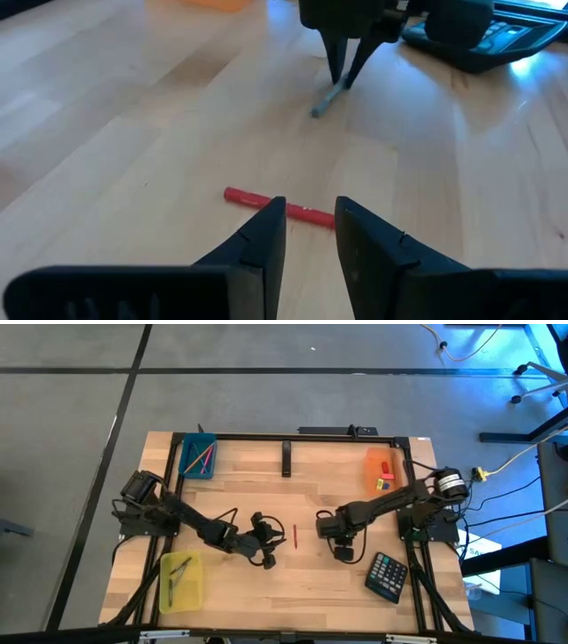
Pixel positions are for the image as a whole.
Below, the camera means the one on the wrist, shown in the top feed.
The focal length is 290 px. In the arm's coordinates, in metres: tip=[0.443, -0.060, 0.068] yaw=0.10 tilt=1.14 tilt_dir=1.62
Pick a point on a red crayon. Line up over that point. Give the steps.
Red crayon: pixel (244, 197)
Going straight down, the gripper lands at: (293, 285)
Offset right in the picture ≈ -0.032 m
Offset up in the picture ≈ 0.055 m
Picture right, in the arm's axes = (cos(yaw), sin(yaw)) = (cos(0.10), sin(0.10)) = (0.995, 0.100)
Picture up, in the arm's axes = (-sin(yaw), cos(yaw)) = (-0.100, 0.995)
Move = offset right × picture right + offset up × picture up = -0.032 × (0.995, 0.100) + 0.055 × (-0.100, 0.995) = (-0.037, 0.052) m
New position = tip + move = (0.443, -0.060) + (-0.037, 0.052) = (0.406, -0.008) m
Distance to move = √((-0.037)² + 0.052²) = 0.064 m
Lined up before moving (within 0.02 m)? 0.064 ≥ 0.02, so no
